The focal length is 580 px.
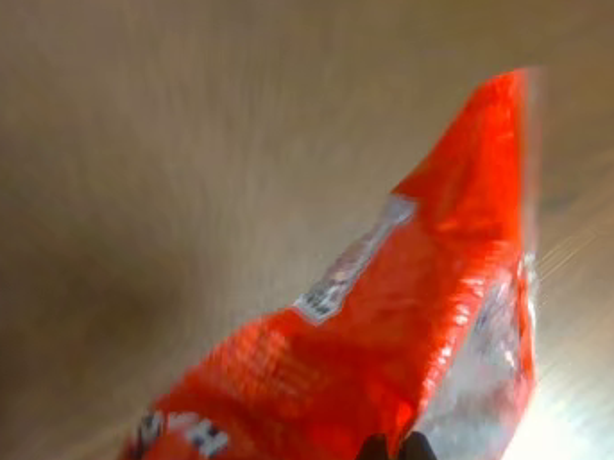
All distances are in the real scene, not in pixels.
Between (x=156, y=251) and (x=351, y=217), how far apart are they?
0.090 metres

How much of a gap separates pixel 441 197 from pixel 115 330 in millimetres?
143

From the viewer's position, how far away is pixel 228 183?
0.822ft

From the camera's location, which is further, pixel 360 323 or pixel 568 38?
pixel 568 38

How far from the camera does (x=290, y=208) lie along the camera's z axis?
0.263m

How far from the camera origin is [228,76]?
0.258 meters

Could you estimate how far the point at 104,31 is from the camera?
0.237 metres

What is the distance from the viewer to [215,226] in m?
0.245

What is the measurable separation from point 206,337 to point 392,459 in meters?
0.165

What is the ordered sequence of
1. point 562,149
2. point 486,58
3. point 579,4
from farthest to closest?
point 579,4, point 562,149, point 486,58

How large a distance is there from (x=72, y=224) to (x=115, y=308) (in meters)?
0.033

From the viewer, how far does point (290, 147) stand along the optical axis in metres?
0.267

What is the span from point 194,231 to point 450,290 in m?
0.145

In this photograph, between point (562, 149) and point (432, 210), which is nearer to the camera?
point (432, 210)

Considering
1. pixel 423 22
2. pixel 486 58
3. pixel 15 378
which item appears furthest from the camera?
pixel 486 58

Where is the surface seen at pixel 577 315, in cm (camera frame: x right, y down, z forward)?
(17.1, 5.4, 34.6)

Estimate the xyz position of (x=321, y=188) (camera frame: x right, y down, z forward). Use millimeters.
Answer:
(7, -19, 271)

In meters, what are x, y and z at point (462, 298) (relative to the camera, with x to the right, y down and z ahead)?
(0.032, 0.014, 0.116)

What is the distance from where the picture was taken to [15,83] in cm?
22.1

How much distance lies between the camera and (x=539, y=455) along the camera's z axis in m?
0.315

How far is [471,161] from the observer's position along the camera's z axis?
0.422 feet

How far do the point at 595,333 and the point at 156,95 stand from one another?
11.55 inches
